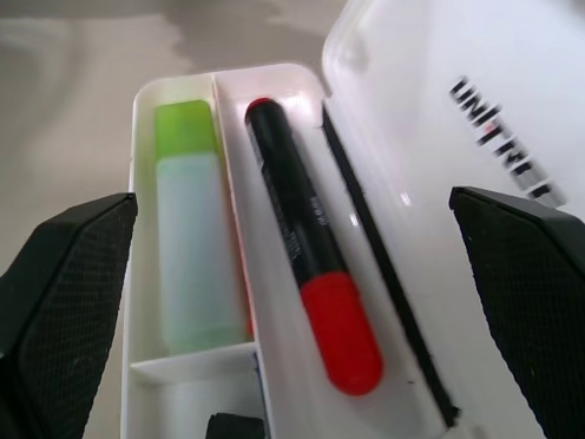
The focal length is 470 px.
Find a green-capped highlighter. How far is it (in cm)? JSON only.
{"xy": [202, 309], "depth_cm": 17.3}
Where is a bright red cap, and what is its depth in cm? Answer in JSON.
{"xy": [347, 342], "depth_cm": 15.1}
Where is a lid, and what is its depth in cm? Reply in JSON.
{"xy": [482, 56], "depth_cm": 15.5}
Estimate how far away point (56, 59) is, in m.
0.311
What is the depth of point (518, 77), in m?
0.142
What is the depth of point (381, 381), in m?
0.154
